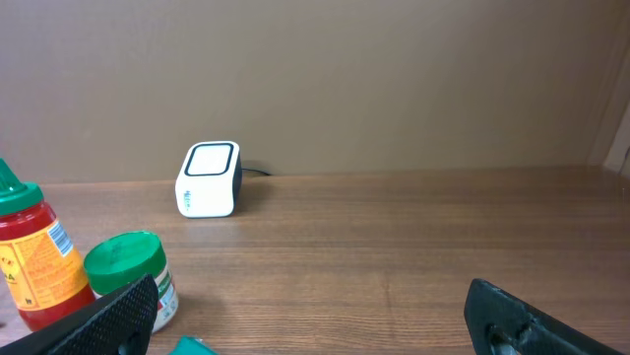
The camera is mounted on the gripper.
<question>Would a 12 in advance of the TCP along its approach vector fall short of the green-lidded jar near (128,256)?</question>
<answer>No</answer>
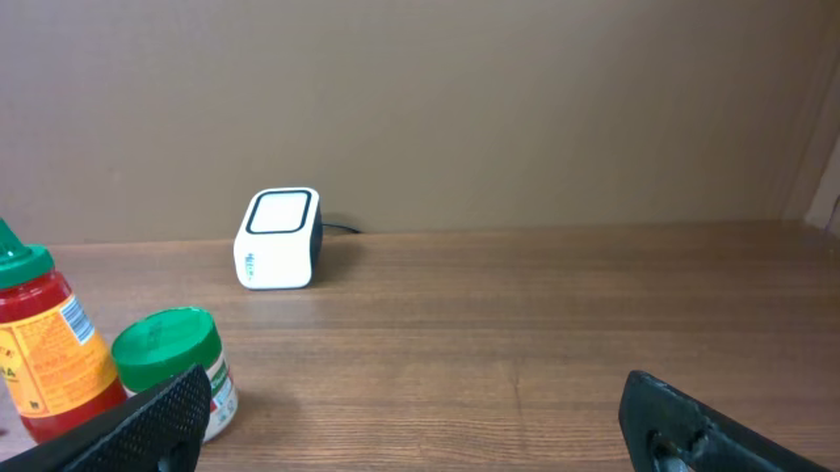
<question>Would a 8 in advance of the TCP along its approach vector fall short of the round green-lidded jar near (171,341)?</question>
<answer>No</answer>
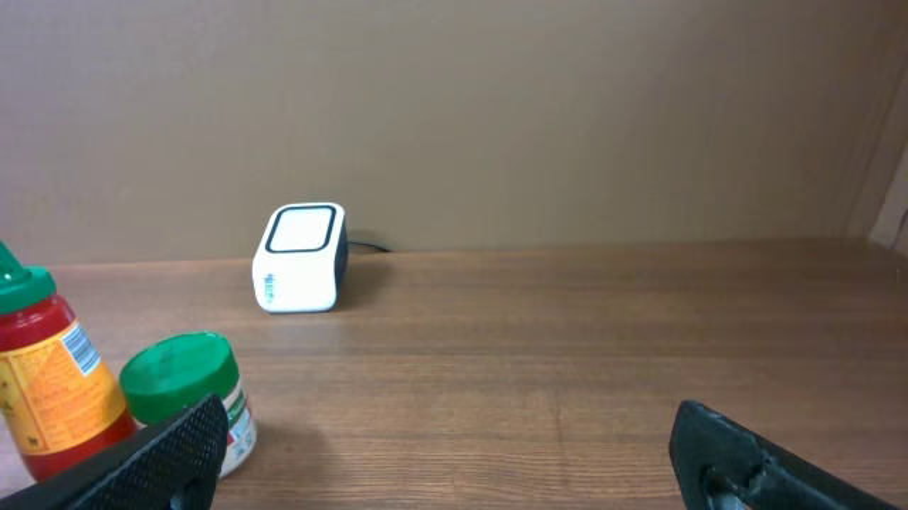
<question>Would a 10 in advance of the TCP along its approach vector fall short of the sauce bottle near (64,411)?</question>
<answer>No</answer>
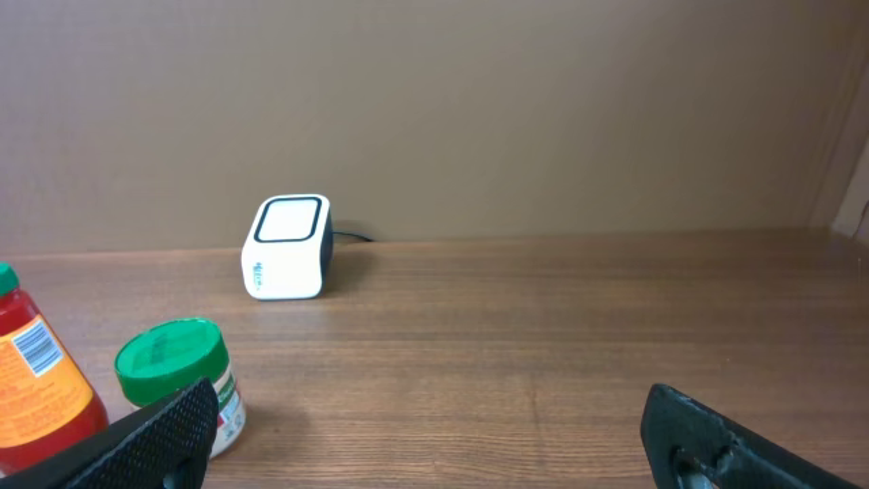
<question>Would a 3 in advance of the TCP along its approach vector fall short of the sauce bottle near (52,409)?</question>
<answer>Yes</answer>
